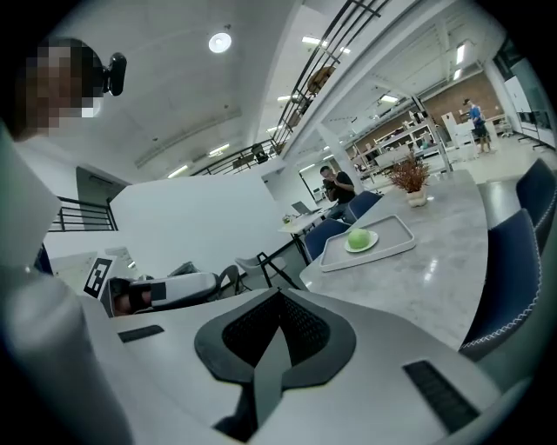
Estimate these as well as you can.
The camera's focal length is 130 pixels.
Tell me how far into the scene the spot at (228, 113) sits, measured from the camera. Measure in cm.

473.4 centimetres.

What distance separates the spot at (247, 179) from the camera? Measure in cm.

318.0 centimetres.

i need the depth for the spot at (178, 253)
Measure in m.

2.550 metres.

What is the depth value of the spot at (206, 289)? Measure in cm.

12.1 centimetres.

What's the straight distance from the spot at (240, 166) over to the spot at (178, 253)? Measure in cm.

382.6 centimetres.

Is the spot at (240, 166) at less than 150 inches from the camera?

Nope.

